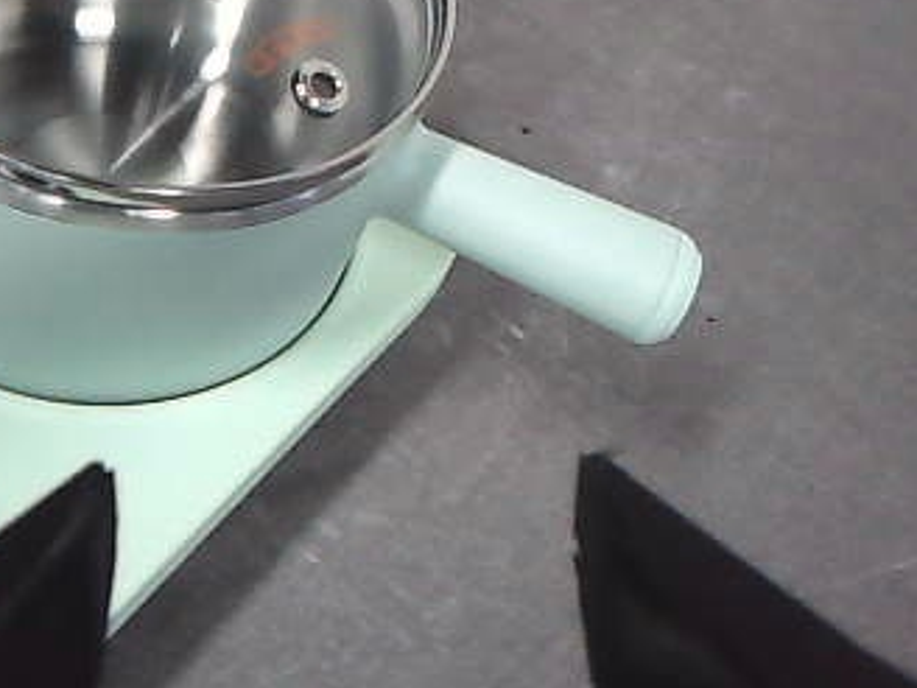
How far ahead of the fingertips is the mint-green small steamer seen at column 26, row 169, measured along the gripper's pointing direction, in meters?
Approx. 0.137 m.
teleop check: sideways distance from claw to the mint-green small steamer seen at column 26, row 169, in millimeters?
Left by 65 mm.
